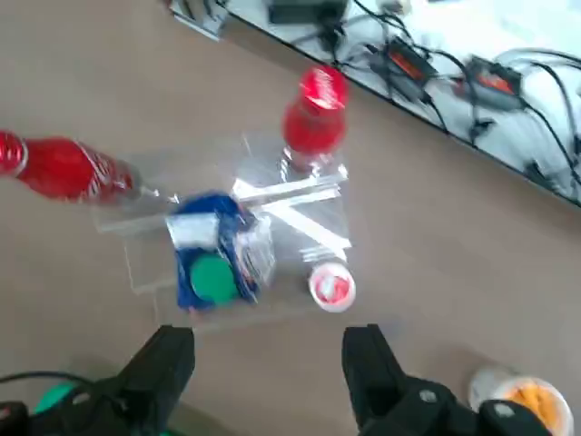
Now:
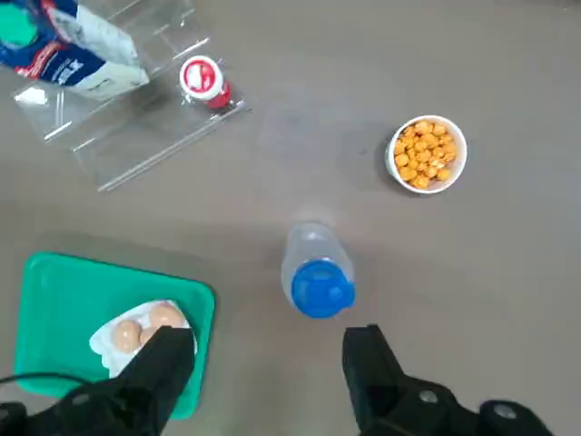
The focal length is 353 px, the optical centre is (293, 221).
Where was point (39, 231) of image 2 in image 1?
[74, 353]
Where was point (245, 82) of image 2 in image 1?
[355, 271]
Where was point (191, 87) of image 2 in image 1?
[321, 295]
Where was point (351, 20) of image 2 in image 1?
[476, 246]
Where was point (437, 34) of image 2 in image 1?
[553, 284]
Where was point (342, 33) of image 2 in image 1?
[464, 255]
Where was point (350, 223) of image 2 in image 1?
out of view
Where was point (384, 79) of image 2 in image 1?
[491, 311]
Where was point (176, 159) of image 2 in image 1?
[256, 325]
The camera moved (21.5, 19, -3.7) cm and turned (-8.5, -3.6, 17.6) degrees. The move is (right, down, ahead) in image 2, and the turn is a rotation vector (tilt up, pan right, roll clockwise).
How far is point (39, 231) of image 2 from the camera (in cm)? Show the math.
Same point in image 1: (74, 353)
Lens distortion: small
Corrected for the turn = (74, 353) rotated by (8.5, 3.6, -17.6) degrees = (152, 344)
Shift in x = 152 - 39 = 113 px
Pixels from centre = 152 - 293 = -141 px
Depth = (focal length * move right - pixels from centre * move ahead) / shift = (353 * 21.5 - (-141) * (-3.7)) / 113 = (7589.5 - 521.7) / 113 = 7067.8 / 113 = 62.5 cm
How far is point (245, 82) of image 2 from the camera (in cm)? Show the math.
Same point in image 1: (355, 271)
Lens distortion: small
Corrected for the turn = (355, 271) rotated by (8.5, 3.6, -17.6) degrees = (382, 195)
Shift in x = 382 - 245 = 137 px
Pixels from centre = 382 - 293 = 89 px
Depth = (focal length * move right - pixels from centre * move ahead) / shift = (353 * 21.5 - 89 * (-3.7)) / 137 = (7589.5 - (-329.3)) / 137 = 7918.8 / 137 = 57.8 cm
